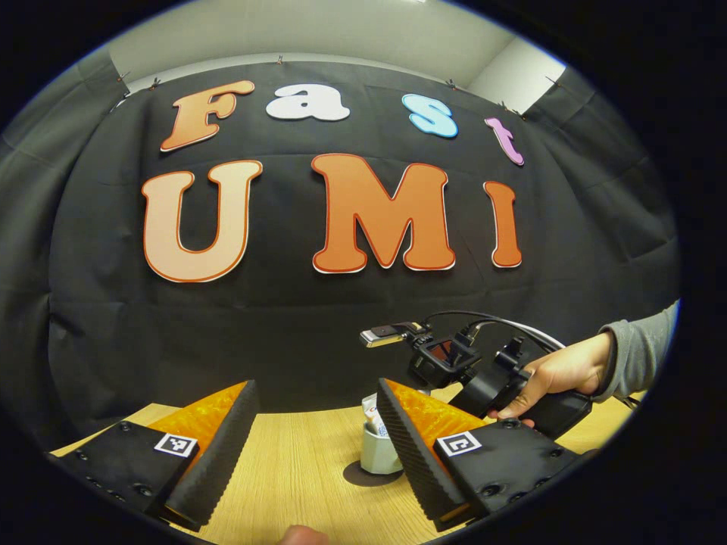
Query: Under 10 inches from the camera, point (191,362)?
Result: no
Query: Under 10 inches from the camera, point (357,169)?
Result: no
Query: Under 10 inches from the camera, point (415,257)?
Result: no
Query: Under 50 inches from the camera, point (451,250)?
Result: yes
Query: Under 40 inches from the camera, point (436,274)?
Result: yes
Query: Under 10 inches from the camera, point (191,139)?
Result: no
Query: Range to point (407,169)? No need to be exact. Tell me briefly.
Result: The distance from the camera to point (407,169) is 24 inches.
